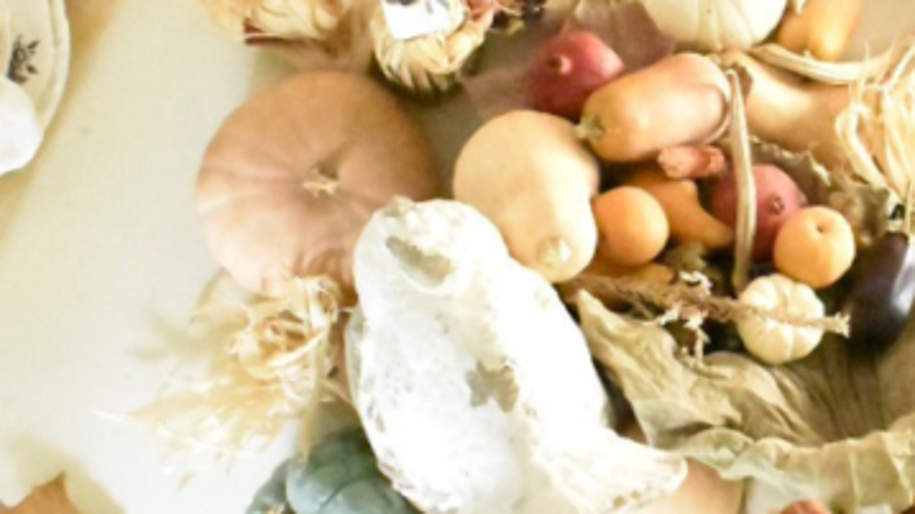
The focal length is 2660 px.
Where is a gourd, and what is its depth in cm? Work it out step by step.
Pixel: (307, 177)
Edges: (210, 249), (405, 106)
Apparent size = sqrt((405 - 210)**2 + (249 - 106)**2) = 242 px
Actual size ~ 18.9 cm
Depth = focal length * actual size / apparent size = 2660 * 18.9 / 242 = 207.7 cm
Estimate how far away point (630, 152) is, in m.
1.977
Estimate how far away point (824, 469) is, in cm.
180.8
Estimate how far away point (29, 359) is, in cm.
226.5
